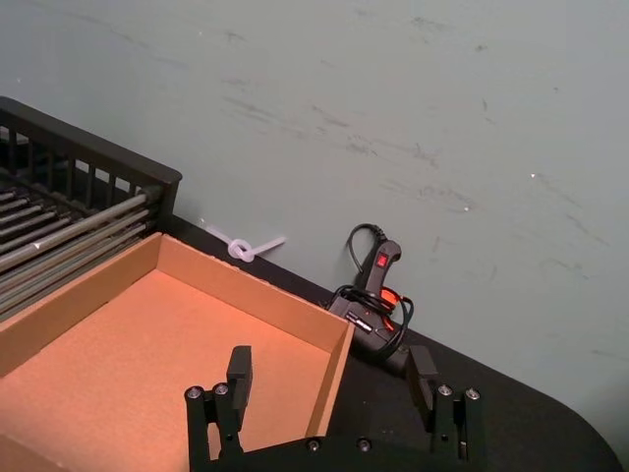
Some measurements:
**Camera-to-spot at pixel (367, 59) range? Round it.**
0.35 m.

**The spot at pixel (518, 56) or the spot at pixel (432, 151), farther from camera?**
The spot at pixel (432, 151).

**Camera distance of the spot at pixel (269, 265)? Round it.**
0.45 m.

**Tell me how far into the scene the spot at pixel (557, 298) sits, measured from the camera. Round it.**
0.37 m.

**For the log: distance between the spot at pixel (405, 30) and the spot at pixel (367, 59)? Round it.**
0.04 m.

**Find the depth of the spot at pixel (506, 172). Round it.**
0.34 m.

